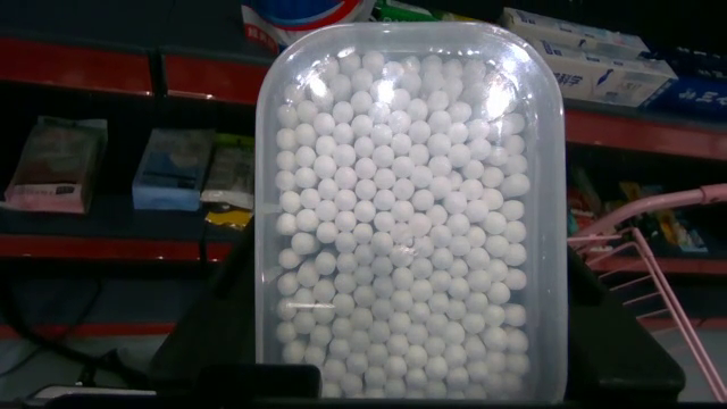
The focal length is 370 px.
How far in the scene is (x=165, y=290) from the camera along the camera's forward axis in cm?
102.4

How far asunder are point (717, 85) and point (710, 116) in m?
0.054

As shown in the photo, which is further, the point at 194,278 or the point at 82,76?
the point at 194,278

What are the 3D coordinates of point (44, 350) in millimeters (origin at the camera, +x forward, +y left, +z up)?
(990, 846, -393)

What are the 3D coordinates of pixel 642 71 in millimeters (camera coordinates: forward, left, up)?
(453, -350, 165)

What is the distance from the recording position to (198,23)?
389mm

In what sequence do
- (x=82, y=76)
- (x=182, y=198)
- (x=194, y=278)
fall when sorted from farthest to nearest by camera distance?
(x=194, y=278) → (x=182, y=198) → (x=82, y=76)

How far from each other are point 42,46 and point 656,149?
2.402 ft

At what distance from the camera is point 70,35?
1.111 feet

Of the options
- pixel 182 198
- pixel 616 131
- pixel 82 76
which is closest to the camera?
pixel 82 76

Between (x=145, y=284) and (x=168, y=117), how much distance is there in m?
0.509

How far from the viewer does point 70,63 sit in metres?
0.347

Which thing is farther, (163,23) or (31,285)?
(31,285)

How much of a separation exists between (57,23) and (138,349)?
3.058 ft

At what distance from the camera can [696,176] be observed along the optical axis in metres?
1.086

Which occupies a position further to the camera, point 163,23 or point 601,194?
point 601,194

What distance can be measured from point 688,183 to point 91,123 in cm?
158.2

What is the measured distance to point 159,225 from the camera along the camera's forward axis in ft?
2.339

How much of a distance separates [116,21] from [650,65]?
0.623 metres

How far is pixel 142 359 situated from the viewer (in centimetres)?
99.8

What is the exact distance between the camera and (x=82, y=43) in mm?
341

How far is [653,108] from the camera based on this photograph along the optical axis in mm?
501

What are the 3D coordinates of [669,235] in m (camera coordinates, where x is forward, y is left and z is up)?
(0.998, -0.844, -0.086)
